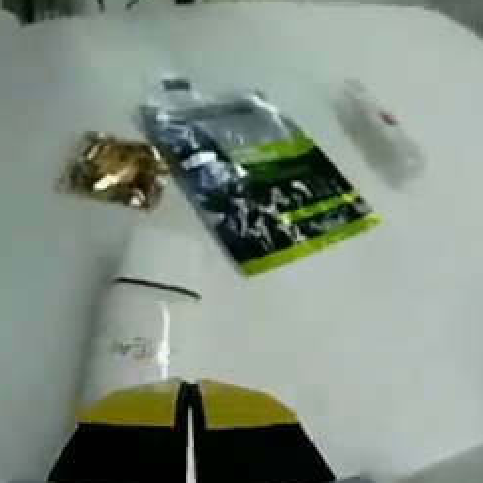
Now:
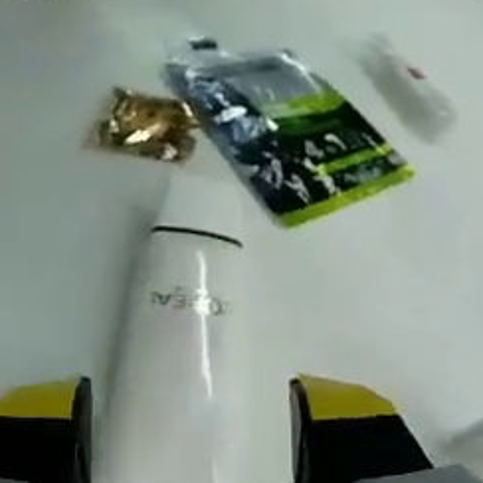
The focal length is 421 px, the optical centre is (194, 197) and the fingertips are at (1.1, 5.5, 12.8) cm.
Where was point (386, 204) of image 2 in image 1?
[349, 252]
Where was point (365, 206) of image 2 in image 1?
[327, 254]
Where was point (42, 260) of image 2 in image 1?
[13, 303]
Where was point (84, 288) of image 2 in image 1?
[51, 332]
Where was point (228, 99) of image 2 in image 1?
[198, 144]
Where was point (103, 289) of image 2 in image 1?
[69, 334]
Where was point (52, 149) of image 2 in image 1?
[25, 188]
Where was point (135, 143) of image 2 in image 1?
[104, 189]
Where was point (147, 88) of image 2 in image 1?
[119, 130]
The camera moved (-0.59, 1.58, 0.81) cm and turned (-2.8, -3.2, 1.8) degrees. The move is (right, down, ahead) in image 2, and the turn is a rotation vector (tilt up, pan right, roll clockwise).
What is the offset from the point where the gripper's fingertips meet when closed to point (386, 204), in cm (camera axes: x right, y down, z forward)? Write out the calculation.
Match in image 1: (349, 252)
Lens distortion: too large to triangulate
Depth ≈ 24.0 cm
Right of the camera ≈ 11.9 cm
Down from the camera ≈ 0.4 cm
Offset = (right, down, depth) - fingertips = (11.9, 0.4, 24.0) - (1.1, 5.5, 12.8) = (10.8, -5.1, 11.2) cm
Between the fingers? no
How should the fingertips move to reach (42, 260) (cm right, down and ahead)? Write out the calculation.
Match in image 1: (13, 303)
Lens distortion: too large to triangulate
Depth ≈ 19.2 cm
Right of the camera ≈ -7.3 cm
Down from the camera ≈ 3.0 cm
Offset = (right, down, depth) - fingertips = (-7.3, 3.0, 19.2) - (1.1, 5.5, 12.8) = (-8.4, -2.5, 6.4) cm
Between the fingers? no
